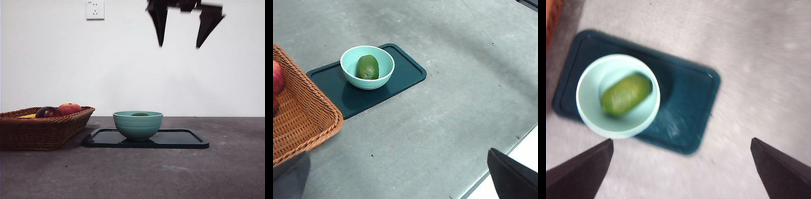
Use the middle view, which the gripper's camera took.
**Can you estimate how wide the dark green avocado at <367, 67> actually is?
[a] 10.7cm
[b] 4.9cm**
[b] 4.9cm

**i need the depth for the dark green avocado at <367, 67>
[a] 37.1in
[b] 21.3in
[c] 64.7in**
[b] 21.3in

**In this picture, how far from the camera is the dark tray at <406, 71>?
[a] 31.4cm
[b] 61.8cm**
[b] 61.8cm

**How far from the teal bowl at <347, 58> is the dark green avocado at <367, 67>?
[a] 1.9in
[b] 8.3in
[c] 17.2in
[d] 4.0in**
[a] 1.9in

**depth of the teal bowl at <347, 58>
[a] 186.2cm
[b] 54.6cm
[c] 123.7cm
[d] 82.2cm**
[b] 54.6cm

